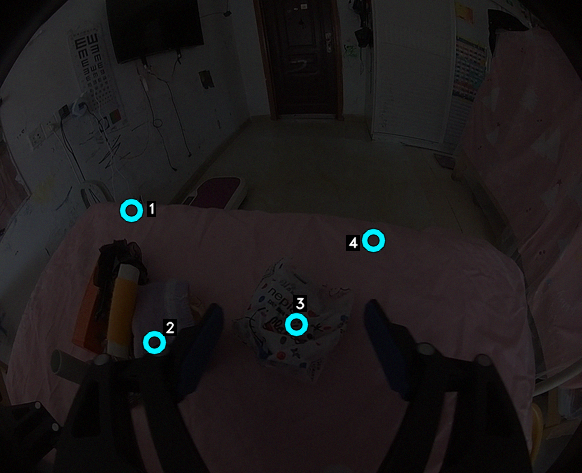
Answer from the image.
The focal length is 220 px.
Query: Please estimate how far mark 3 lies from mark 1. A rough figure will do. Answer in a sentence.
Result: Going straight from mark 3 to mark 1 covers 253mm.
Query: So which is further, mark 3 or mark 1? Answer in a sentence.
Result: Depth comparison of mark 3 and mark 1: the farther is mark 1.
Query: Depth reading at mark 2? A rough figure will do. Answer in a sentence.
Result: From where the picture was taken, mark 2 is about 97mm away.
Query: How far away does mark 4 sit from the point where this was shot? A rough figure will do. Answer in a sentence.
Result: Measured from the camera, mark 4 is 161mm away.
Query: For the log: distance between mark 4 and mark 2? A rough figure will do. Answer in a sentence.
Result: The straight-line distance between mark 4 and mark 2 is 161mm.
